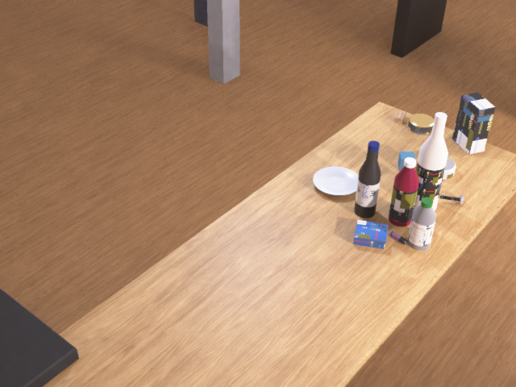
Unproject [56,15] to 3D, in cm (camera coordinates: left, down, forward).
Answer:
(148.0, -130.8, 510.0)

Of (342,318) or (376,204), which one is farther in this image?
(376,204)

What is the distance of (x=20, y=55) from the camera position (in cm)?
458.9

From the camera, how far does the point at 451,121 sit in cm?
399.6

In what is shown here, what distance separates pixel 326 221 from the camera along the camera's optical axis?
1937 mm

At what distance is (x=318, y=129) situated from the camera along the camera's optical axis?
3910 mm

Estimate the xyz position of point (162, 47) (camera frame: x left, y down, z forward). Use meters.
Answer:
(0.648, -0.987, 4.700)

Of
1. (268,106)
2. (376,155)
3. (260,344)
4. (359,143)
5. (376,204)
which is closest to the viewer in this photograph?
(260,344)

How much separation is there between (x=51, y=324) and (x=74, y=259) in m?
0.378

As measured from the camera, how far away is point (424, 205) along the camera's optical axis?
5.825 feet

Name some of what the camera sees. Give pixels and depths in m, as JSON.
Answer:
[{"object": "bottle", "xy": [432, 163], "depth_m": 1.865}]

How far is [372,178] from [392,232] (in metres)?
0.158

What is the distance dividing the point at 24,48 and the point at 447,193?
351.3 centimetres

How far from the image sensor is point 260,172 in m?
3.572

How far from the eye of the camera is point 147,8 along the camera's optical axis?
5.225 m

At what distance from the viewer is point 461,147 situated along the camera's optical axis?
2.236 m

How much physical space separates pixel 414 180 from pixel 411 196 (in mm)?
48
